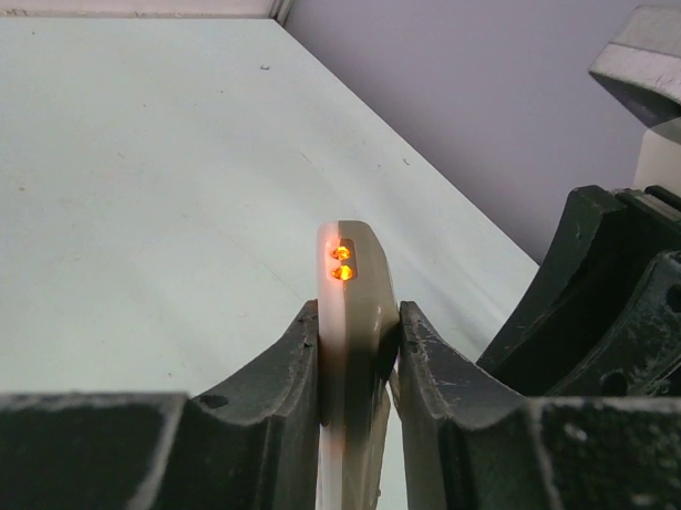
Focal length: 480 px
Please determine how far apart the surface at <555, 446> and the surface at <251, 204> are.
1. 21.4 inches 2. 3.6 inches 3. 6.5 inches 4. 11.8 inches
1
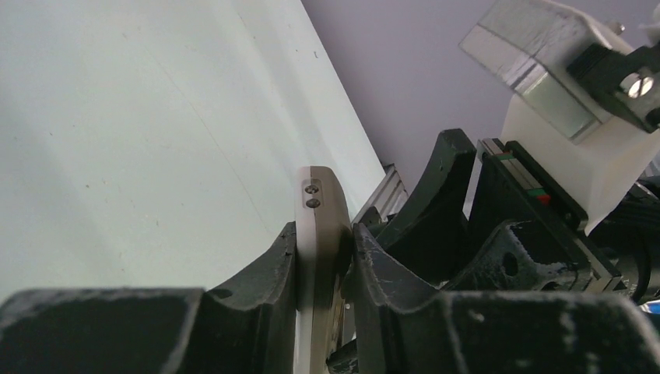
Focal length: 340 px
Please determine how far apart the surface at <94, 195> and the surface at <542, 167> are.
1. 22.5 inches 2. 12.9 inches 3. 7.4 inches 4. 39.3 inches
2
